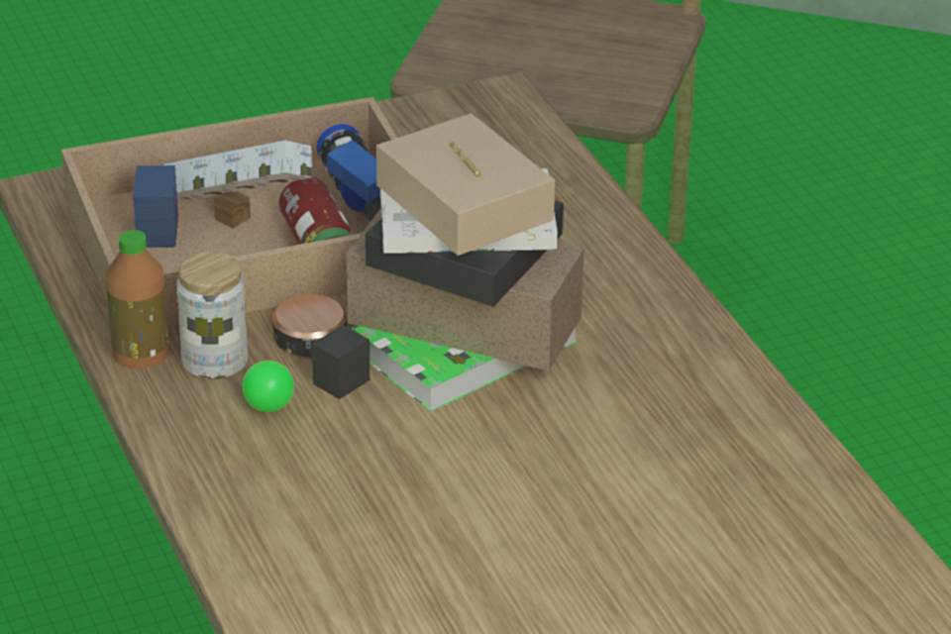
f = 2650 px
measured depth of the block @ 157,204 ... 3.16 m
the jar @ 212,315 depth from viewpoint ... 2.93 m
the point at 328,283 depth from viewpoint ... 3.12 m
